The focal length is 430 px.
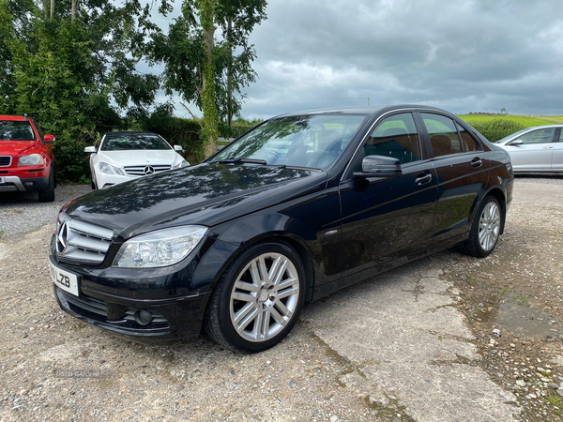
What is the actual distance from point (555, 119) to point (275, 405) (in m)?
39.6

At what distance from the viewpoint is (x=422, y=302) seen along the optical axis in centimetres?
357

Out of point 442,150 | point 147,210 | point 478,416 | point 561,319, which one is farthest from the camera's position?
point 442,150

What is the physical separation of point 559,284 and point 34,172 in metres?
8.24

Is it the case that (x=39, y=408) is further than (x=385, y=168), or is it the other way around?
(x=385, y=168)

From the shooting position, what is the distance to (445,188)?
12.9 ft

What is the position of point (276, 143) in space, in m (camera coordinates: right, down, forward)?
(-0.04, -0.58, 3.74)

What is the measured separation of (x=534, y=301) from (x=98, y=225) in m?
3.47

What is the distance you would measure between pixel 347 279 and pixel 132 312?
1529 mm

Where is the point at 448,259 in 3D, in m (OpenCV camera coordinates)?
(1.81, 0.52, 4.69)

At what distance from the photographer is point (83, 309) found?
8.68 ft

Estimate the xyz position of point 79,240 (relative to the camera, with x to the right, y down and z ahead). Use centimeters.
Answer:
(-124, 18, 265)

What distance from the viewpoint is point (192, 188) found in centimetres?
299

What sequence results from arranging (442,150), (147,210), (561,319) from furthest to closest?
(442,150) > (561,319) > (147,210)

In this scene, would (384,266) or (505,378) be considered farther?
(384,266)

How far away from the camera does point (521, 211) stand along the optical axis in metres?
7.38

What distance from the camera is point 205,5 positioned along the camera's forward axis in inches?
561

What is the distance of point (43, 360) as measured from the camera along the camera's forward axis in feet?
8.86

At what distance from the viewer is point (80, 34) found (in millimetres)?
12336

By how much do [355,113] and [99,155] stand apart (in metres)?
6.77

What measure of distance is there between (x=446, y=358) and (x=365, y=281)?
1.34 m

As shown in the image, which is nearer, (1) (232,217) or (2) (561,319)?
(1) (232,217)

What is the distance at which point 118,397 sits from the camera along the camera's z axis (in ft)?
7.67
